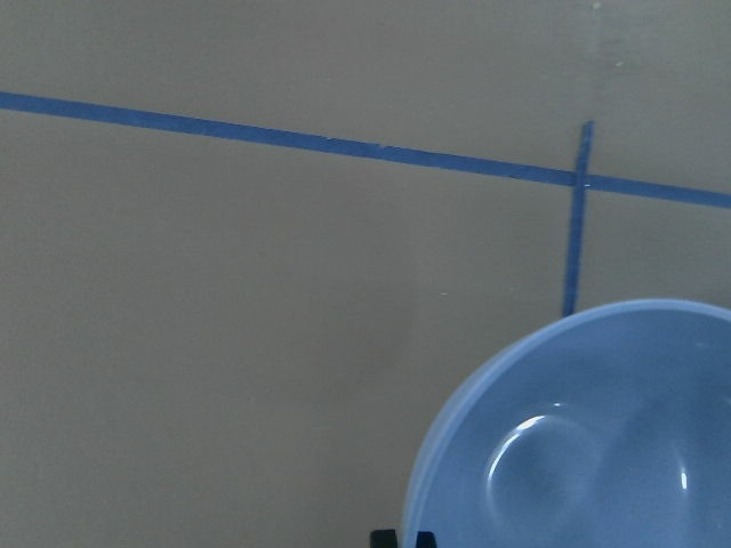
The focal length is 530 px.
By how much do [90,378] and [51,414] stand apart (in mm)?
30

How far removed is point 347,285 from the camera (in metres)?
0.33

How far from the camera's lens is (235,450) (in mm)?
317

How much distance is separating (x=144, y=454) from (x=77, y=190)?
0.529ft

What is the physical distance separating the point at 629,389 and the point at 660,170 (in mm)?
228

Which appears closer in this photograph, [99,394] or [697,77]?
[99,394]

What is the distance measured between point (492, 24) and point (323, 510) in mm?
328

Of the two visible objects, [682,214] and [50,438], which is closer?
[50,438]

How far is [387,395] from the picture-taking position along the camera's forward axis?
0.33 meters

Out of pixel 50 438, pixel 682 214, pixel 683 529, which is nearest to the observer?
pixel 683 529

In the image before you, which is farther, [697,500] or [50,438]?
[50,438]

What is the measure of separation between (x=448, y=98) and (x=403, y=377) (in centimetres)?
18.1

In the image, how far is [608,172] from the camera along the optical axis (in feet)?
1.16

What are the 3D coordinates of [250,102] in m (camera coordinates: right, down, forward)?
(-0.071, -0.107, 0.326)

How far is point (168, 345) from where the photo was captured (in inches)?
12.42

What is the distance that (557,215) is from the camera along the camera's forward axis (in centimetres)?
34.9

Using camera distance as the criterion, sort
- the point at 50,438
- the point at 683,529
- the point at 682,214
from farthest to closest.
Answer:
the point at 682,214
the point at 50,438
the point at 683,529

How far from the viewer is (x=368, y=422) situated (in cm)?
32.8

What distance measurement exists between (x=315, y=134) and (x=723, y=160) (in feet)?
0.92

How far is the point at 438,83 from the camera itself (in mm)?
341

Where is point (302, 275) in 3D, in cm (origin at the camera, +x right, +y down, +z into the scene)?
(-3.9, 0.0, 32.6)

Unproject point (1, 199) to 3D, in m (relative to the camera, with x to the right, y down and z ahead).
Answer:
(-0.211, -0.045, 0.307)

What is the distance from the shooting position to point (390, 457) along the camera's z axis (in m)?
0.33
